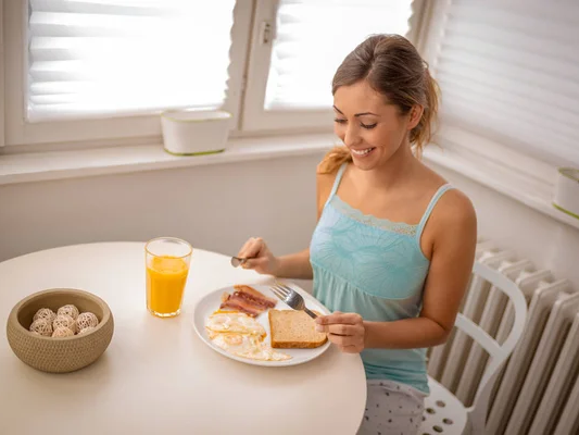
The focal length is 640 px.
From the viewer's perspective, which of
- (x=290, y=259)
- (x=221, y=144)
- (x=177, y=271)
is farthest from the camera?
(x=221, y=144)

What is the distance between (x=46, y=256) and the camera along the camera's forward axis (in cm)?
136

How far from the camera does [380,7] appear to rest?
2.17 m

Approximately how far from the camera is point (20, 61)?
4.95 ft

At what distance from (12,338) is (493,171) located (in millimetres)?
1610

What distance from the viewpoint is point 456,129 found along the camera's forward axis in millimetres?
2289

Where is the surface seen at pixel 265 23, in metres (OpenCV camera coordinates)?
(-0.07, -0.57, 1.89)

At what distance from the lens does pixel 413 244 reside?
1.33 meters

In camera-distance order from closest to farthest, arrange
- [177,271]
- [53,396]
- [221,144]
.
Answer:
[53,396] → [177,271] → [221,144]

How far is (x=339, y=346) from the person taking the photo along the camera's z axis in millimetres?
1156

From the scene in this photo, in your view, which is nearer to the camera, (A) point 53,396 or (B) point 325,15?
(A) point 53,396

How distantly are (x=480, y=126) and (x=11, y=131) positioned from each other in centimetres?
146

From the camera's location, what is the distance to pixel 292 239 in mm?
2249

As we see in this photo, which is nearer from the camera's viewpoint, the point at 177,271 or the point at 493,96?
the point at 177,271

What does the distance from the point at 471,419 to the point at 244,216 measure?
913 millimetres

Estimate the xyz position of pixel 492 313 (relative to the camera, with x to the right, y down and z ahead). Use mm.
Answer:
(598, 283, 1902)

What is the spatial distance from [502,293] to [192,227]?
3.08 feet

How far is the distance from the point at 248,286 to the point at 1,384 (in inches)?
20.5

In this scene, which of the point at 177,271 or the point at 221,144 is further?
the point at 221,144

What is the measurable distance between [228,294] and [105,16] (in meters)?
0.79

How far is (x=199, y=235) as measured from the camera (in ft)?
6.50

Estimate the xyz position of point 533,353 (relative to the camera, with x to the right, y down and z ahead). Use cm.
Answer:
(72, 40, 190)

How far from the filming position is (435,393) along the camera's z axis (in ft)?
5.44
